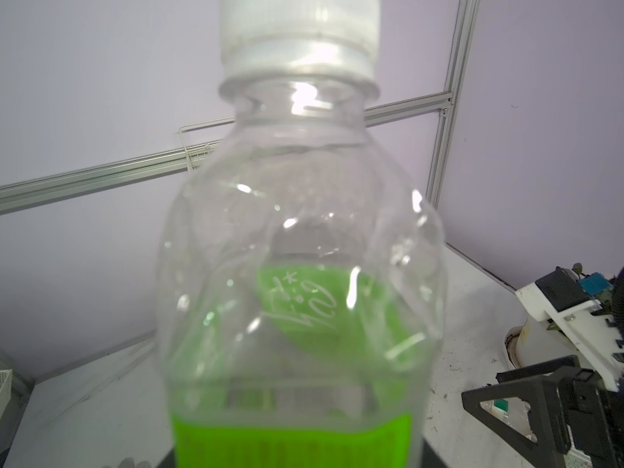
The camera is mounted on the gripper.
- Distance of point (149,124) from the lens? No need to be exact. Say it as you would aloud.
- forty-seven centimetres
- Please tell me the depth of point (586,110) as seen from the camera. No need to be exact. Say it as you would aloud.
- fifty-two centimetres
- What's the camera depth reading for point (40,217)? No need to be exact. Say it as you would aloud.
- forty-seven centimetres
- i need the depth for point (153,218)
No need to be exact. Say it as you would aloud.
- fifty-five centimetres
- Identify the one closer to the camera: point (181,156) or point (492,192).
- point (181,156)
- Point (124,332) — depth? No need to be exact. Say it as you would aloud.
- sixty-five centimetres
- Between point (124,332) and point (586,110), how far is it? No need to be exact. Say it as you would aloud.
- one hundred ten centimetres
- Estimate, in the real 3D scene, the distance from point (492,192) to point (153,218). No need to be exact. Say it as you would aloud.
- eighty-five centimetres
